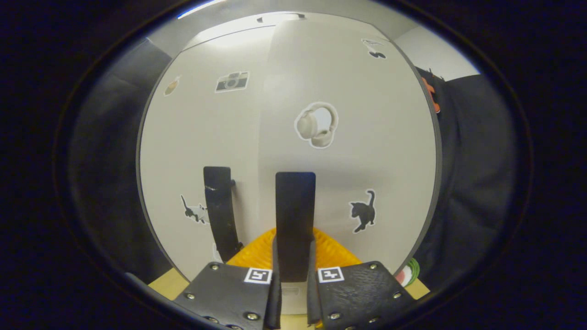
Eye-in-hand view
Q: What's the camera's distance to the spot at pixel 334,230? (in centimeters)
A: 16.0 centimeters
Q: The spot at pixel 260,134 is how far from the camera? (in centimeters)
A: 16.0 centimeters
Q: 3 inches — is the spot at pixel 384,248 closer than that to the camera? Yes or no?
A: no
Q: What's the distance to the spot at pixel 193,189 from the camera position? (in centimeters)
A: 16.5 centimeters
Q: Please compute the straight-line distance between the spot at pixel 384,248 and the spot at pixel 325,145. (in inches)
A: 7.6 inches
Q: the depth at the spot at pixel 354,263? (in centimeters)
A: 7.3 centimeters
